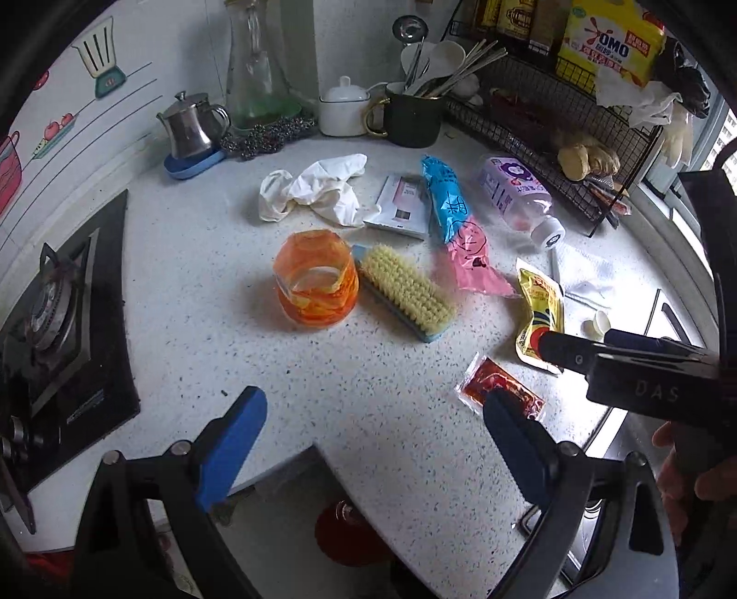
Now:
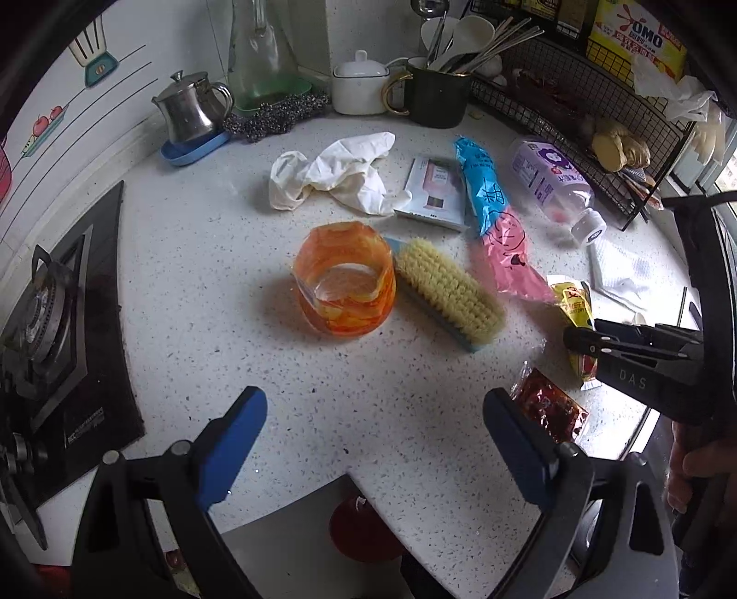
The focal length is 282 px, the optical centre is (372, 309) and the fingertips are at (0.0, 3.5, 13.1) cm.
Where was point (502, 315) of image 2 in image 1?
[452, 309]
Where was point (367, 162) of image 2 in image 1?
[341, 180]
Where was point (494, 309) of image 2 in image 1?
[446, 304]
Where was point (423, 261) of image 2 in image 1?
[383, 263]
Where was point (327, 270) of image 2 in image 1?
[305, 272]
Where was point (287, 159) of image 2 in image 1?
[275, 177]
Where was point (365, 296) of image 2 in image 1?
[328, 288]
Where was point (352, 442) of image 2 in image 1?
[319, 416]
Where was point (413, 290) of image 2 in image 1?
[375, 288]
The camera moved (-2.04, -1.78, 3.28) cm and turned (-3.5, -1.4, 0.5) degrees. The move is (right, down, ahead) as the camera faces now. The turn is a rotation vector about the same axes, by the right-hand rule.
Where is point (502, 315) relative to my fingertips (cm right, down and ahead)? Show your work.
Match in image 1: (452, 309)
Lens distortion: too large to triangulate
Depth by eye ~ 17.4 cm
Right of the camera ~ 8.6 cm
Down from the camera ~ 0.4 cm
From the fingertips = (right, down, depth) - fingertips = (8.6, 0.4, 17.4) - (0.0, 3.5, 13.1) = (8.6, -3.1, 4.3) cm
Is that point where the fingertips would close? no
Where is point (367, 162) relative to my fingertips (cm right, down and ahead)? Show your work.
Match in image 1: (341, 180)
Lens distortion: too large to triangulate
Depth by eye ~ 21.6 cm
Right of the camera ~ -0.5 cm
Down from the camera ~ -12.4 cm
From the fingertips = (right, down, depth) - fingertips = (-0.5, -12.4, 21.6) - (0.0, 3.5, 13.1) = (-0.5, -15.9, 8.5) cm
Is that point where the fingertips would close? no
